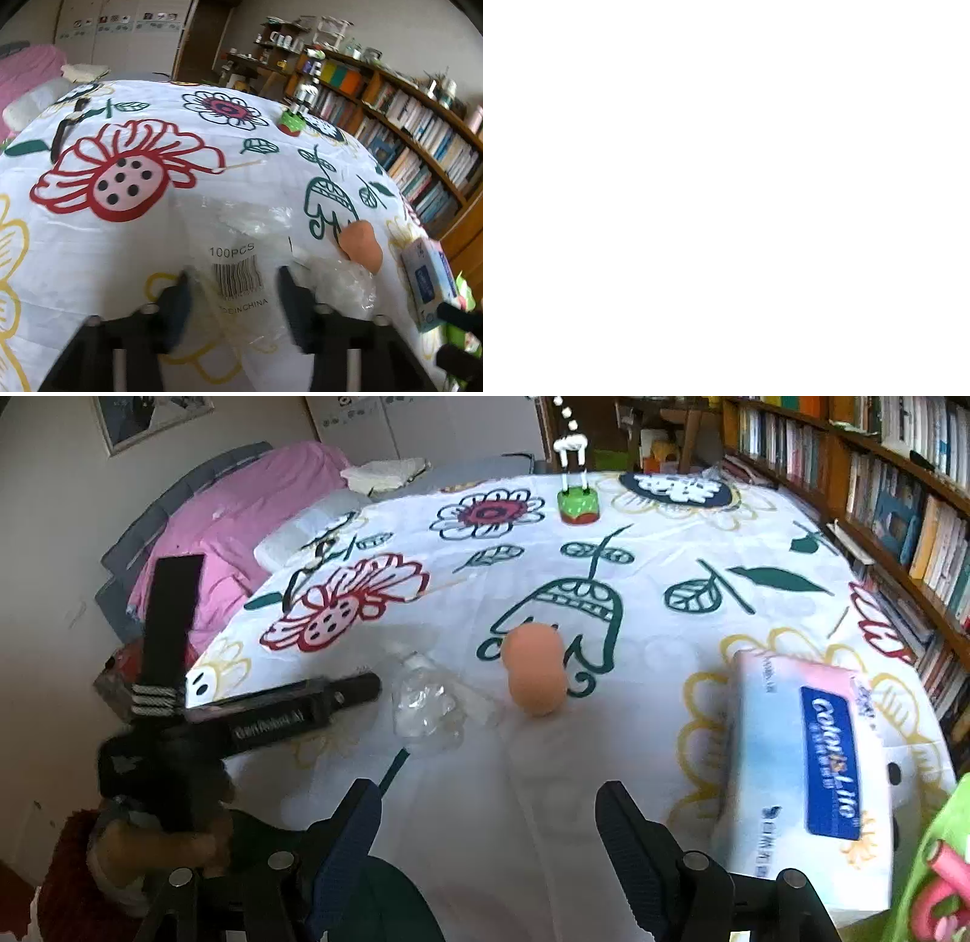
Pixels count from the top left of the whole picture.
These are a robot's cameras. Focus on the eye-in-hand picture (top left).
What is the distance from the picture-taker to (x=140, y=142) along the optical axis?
7.78 inches

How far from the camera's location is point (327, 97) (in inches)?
50.14

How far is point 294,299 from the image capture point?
0.298 ft

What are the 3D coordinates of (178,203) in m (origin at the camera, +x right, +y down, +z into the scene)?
(-0.051, 0.005, 0.158)

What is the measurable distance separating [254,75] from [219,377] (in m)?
2.907

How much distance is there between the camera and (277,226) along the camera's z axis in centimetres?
17.5

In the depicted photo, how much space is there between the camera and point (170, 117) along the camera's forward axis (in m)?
0.256

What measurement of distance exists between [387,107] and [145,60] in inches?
129.42

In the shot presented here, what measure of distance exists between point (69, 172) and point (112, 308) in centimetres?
13.8

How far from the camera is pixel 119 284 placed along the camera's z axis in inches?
3.92

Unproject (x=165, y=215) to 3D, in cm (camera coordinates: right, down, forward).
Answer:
(-5.7, 1.4, 14.6)

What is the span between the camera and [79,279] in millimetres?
90

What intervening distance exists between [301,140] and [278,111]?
111mm

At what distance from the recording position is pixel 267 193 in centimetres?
20.1

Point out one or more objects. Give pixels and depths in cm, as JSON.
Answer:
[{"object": "thin stick", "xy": [244, 164], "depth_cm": 22.2}, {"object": "barcode", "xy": [239, 279], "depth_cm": 13.0}]

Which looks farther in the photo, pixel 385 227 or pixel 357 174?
pixel 357 174

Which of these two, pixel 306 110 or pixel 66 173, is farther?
pixel 306 110
